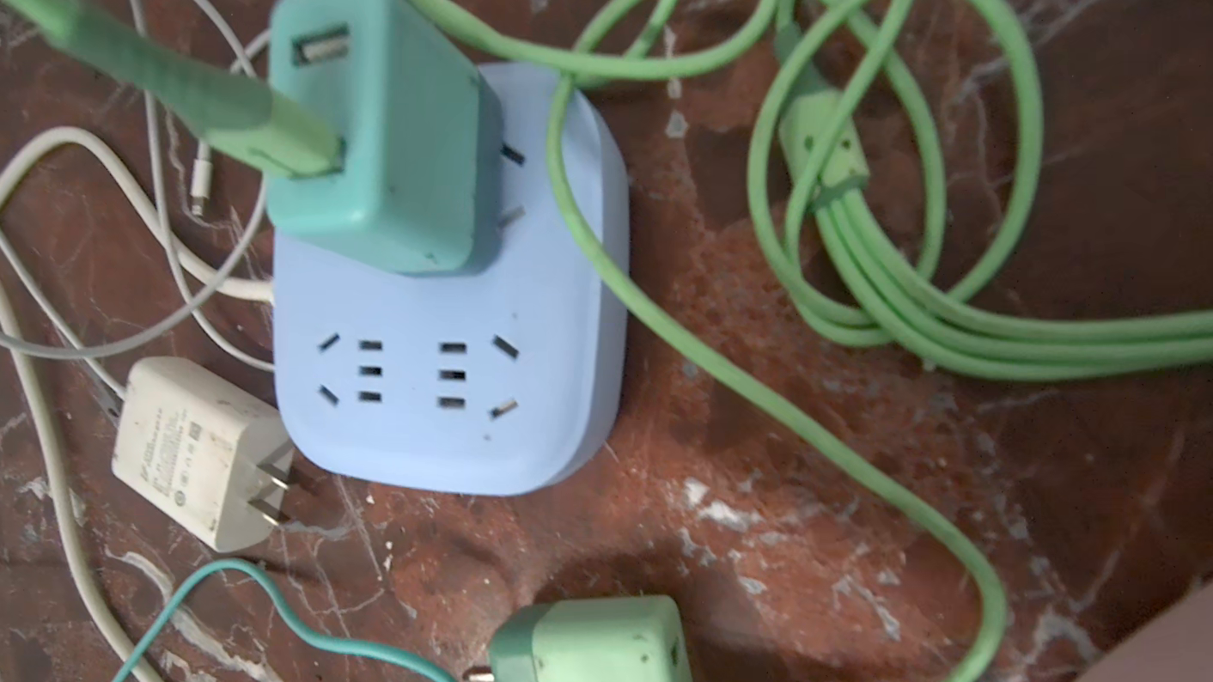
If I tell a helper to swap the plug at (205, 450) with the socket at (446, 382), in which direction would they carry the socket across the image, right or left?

left

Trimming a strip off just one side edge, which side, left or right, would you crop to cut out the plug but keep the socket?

left

